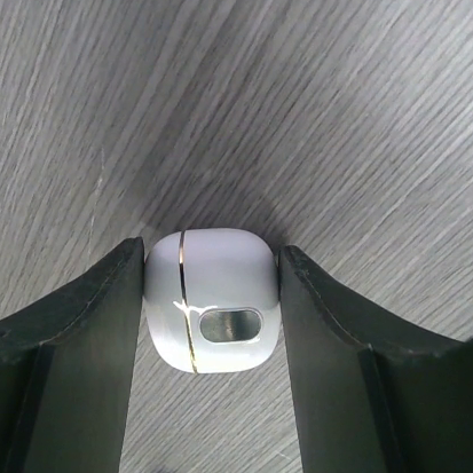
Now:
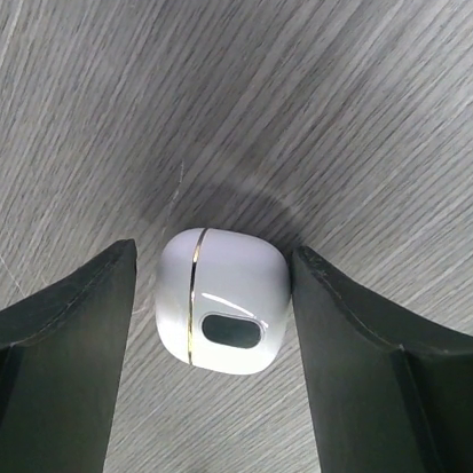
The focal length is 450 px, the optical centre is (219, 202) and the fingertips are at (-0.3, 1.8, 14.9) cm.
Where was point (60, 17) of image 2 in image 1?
out of view
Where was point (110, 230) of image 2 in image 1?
[42, 223]
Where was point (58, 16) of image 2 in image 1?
out of view
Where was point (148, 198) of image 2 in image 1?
[75, 186]
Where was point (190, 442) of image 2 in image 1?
[146, 437]
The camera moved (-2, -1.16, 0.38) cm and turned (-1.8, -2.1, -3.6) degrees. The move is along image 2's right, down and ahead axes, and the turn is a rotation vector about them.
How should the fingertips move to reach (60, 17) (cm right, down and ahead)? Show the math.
Match in image 1: out of view, so can't triangulate
Depth by eye: about 13.2 cm
Right of the camera = (x - centre x) * depth / focal length = (60 - 219) * 13.2 / 450 = -4.7 cm
Down from the camera = (y - centre y) * depth / focal length = (17 - 202) * 13.2 / 450 = -5.4 cm
From the fingertips = (right, down, depth) - fingertips = (-4.7, -5.4, 13.2) - (-0.3, 1.8, 14.9) = (-4.4, -7.2, -1.7) cm
Between the fingers? no
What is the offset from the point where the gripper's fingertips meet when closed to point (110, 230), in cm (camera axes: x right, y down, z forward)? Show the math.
Match in image 1: (42, 223)
Lens distortion: small
Corrected for the turn = (42, 223) rotated by (1.8, 2.1, 3.6) degrees = (60, 198)
Parallax in x = 60 - 110 = -50 px
Pixels from centre = 60 - 219 = -159 px
Depth = (focal length * move right - pixels from centre * move ahead) / parallax = (450 * (-2) - (-159) * 0.38) / (-50) = (-900 - (-60.42)) / (-50) = -839.58 / (-50) = 16.8 cm
Right of the camera = (x - centre x) * depth / focal length = (110 - 219) * 16.8 / 450 = -4.1 cm
Down from the camera = (y - centre y) * depth / focal length = (230 - 202) * 16.8 / 450 = 1.0 cm
From the fingertips = (right, down, depth) - fingertips = (-4.1, 1.0, 16.8) - (-0.3, 1.8, 14.9) = (-3.8, -0.8, 1.9) cm
Between the fingers? no
